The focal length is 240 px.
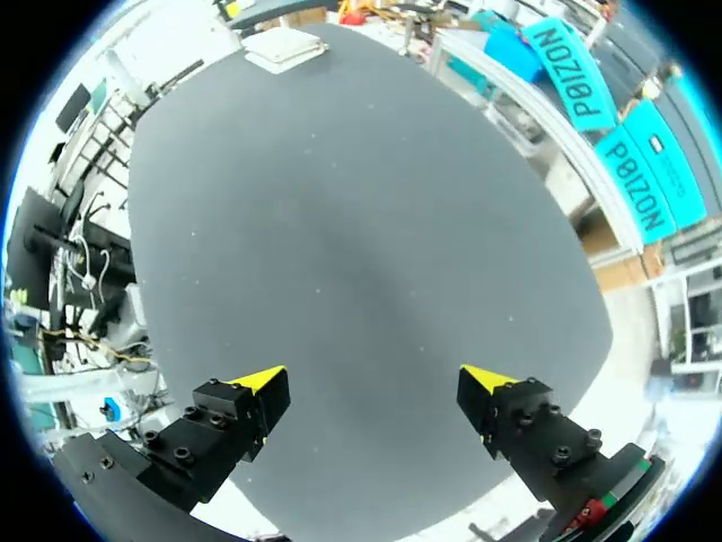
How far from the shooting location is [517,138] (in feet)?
2.71

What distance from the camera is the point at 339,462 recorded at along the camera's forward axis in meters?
0.22

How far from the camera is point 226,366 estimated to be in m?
0.24

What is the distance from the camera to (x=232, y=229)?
0.27m

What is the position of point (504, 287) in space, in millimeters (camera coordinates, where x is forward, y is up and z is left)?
(281, -8, -173)

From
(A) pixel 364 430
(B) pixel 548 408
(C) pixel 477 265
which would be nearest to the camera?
(B) pixel 548 408

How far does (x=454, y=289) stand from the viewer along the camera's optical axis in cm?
27.5

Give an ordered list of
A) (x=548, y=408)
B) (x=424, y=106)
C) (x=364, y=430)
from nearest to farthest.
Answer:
(x=548, y=408) → (x=364, y=430) → (x=424, y=106)

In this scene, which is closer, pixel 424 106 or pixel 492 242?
pixel 492 242

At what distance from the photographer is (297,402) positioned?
9.31 inches

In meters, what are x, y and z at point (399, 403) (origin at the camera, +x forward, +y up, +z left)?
(0.245, -0.139, -0.030)

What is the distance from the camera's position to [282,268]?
0.27 m

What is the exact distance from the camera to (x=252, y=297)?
0.26 metres

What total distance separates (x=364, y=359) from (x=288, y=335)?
89mm

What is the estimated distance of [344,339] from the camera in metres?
0.26

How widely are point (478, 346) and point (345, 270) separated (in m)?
0.18

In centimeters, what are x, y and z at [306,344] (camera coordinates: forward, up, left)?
(25.1, -7.0, 7.4)

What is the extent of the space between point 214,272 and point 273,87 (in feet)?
1.25

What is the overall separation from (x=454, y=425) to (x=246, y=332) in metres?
0.27

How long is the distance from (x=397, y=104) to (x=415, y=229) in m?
0.25

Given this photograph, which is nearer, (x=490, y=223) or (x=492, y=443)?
(x=492, y=443)

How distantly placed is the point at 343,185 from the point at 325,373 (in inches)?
9.02

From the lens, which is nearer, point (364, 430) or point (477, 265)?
point (364, 430)
